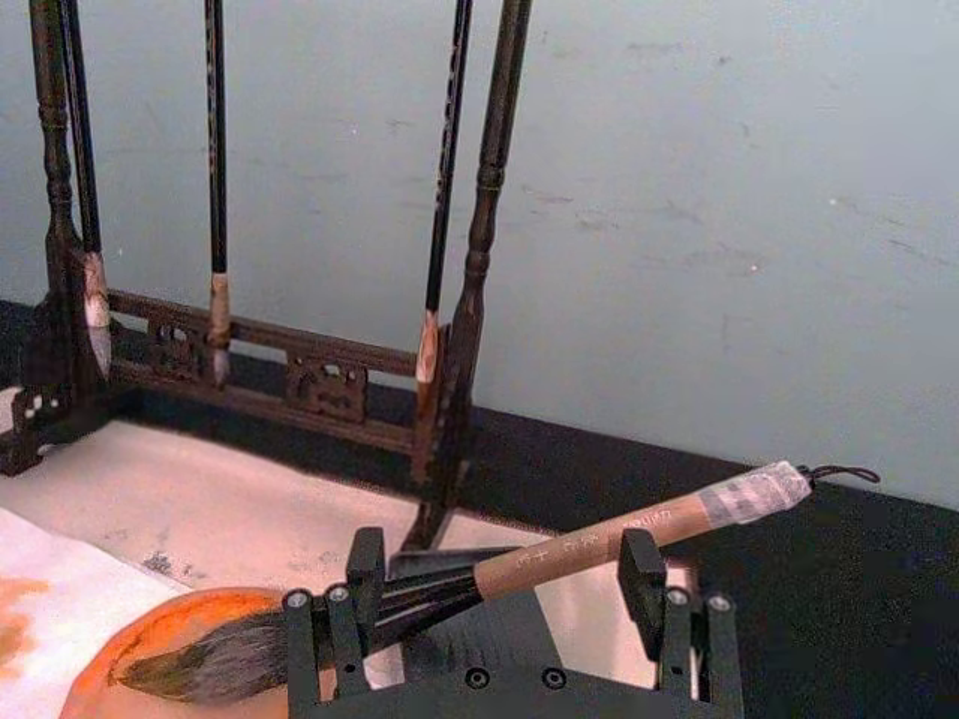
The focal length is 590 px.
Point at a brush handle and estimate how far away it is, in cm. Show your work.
Pixel: (773, 487)
Endpoints: (479, 587), (805, 477)
Size in pixels = sqrt((805 - 479)**2 + (587 - 477)**2) = 344 px
Real size ~ 11.5 cm
Distance from the camera = focal length * real size / size in pixels = 590 * 11.5 / 344 = 19.7 cm
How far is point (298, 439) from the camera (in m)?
0.42
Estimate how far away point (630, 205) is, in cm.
43.5
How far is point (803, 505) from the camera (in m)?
0.42
